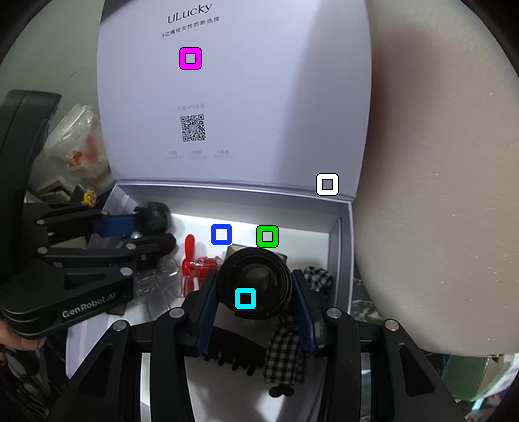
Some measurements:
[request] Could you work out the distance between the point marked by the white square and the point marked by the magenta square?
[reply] 12.4 centimeters
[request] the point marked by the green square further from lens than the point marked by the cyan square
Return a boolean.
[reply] true
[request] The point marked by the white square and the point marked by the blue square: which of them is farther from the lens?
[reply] the point marked by the blue square
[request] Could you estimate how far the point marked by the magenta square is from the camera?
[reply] 9.2 centimeters
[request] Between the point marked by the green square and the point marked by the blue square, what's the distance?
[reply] 4.4 centimeters
